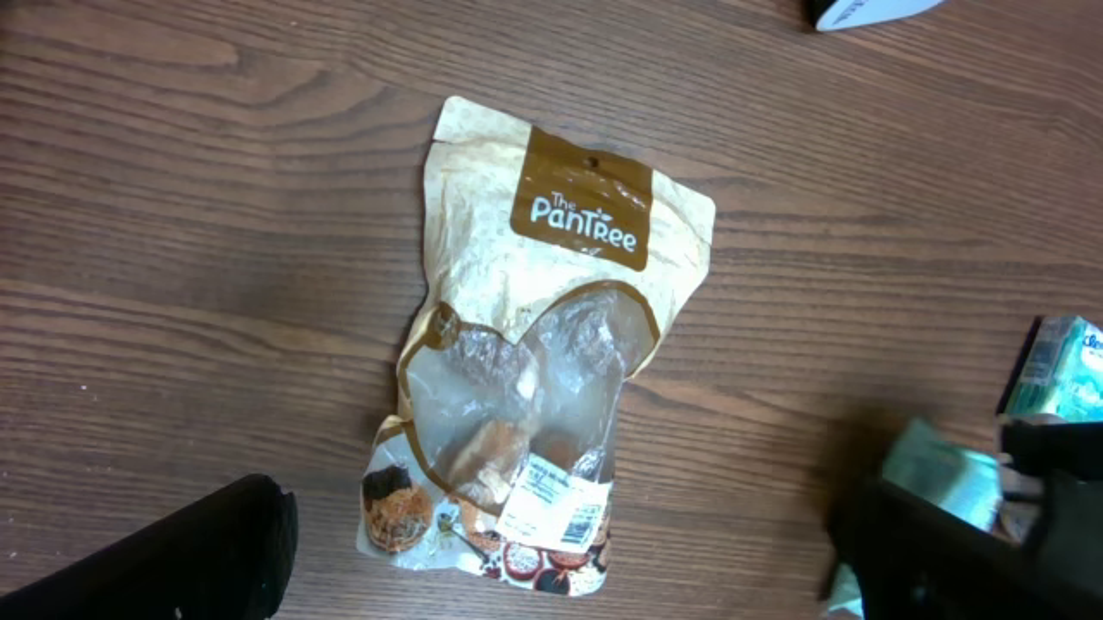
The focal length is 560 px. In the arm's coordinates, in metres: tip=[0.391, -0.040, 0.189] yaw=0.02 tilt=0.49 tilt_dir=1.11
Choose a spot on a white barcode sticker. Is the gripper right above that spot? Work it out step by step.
White barcode sticker: pixel (557, 502)
Spot straight below the gripper: (463, 372)
Offset right in the image ≈ 0.044 m
Offset up in the image ≈ -0.062 m
Image right, in the arm's axes = (cos(yaw), sin(yaw)) = (cos(0.02), sin(0.02)) = (1.000, 0.020)
Image up, in the arm's axes = (-sin(yaw), cos(yaw)) = (-0.020, 1.000)
Move = offset right × image right + offset up × image up = 0.044 × (1.000, 0.020) + (-0.062) × (-0.020, 1.000) = (0.045, -0.061) m
Target = tip + move = (0.391, -0.040) + (0.045, -0.061) = (0.436, -0.101) m
Length of the move = √(0.045² + (-0.061)²) = 0.076 m
Lined up (within 0.02 m)? 0.076 ≥ 0.02, so no
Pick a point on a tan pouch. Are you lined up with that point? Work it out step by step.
Tan pouch: pixel (569, 235)
Spot straight below the gripper: (463, 372)
Offset right in the image ≈ 0.048 m
Offset up in the image ≈ 0.064 m
Image right, in the arm's axes = (cos(yaw), sin(yaw)) = (cos(0.02), sin(0.02)) = (1.000, 0.020)
Image up, in the arm's axes = (-sin(yaw), cos(yaw)) = (-0.020, 1.000)
Move = offset right × image right + offset up × image up = 0.048 × (1.000, 0.020) + 0.064 × (-0.020, 1.000) = (0.047, 0.065) m
Target = tip + move = (0.391, -0.040) + (0.047, 0.065) = (0.438, 0.025) m
Length of the move = √(0.047² + 0.065²) = 0.080 m
Lined up (within 0.02 m)? 0.080 ≥ 0.02, so no
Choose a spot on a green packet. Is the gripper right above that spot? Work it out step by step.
Green packet: pixel (1059, 386)
Spot straight below the gripper: (463, 372)
Offset right in the image ≈ 0.364 m
Offset up in the image ≈ -0.017 m
Image right, in the arm's axes = (cos(yaw), sin(yaw)) = (cos(0.02), sin(0.02)) = (1.000, 0.020)
Image up, in the arm's axes = (-sin(yaw), cos(yaw)) = (-0.020, 1.000)
Move = offset right × image right + offset up × image up = 0.364 × (1.000, 0.020) + (-0.017) × (-0.020, 1.000) = (0.364, -0.010) m
Target = tip + move = (0.391, -0.040) + (0.364, -0.010) = (0.755, -0.050) m
Length of the move = √(0.364² + (-0.010)²) = 0.364 m
Lined up (within 0.02 m)? 0.364 ≥ 0.02, so no
